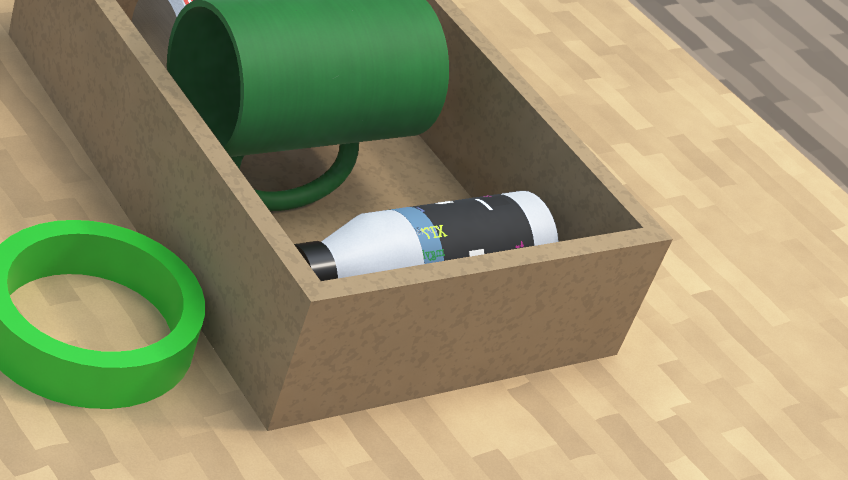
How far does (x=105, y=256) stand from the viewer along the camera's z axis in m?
0.801

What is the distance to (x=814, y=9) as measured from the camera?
3066 millimetres

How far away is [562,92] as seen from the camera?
1.060 meters

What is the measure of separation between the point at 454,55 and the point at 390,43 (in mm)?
103

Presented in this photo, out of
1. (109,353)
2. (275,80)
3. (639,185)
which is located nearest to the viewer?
(109,353)

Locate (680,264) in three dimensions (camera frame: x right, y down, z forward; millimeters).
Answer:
(138, 13, 955)

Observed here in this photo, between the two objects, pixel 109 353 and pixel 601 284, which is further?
pixel 601 284

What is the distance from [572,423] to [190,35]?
25.8cm

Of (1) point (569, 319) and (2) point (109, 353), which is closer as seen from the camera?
(2) point (109, 353)

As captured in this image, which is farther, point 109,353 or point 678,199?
point 678,199

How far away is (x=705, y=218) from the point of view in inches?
39.29

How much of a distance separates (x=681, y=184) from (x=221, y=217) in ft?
1.122

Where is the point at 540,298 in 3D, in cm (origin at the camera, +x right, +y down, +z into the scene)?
(5.3, 2.7, 80.7)

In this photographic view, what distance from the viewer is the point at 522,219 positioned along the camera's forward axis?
85.4 centimetres

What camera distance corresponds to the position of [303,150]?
92.9 cm

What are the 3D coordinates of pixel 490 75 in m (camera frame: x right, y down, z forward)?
(0.034, -0.085, 0.914)

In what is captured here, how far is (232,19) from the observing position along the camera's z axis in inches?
31.51

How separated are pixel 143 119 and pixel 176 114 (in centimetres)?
3.3

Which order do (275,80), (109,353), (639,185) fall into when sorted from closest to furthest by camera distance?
(109,353) < (275,80) < (639,185)

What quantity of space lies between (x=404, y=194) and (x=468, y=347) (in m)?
0.145

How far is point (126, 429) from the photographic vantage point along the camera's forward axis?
0.739 meters

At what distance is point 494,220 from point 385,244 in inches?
2.49

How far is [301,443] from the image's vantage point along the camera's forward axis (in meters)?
0.763
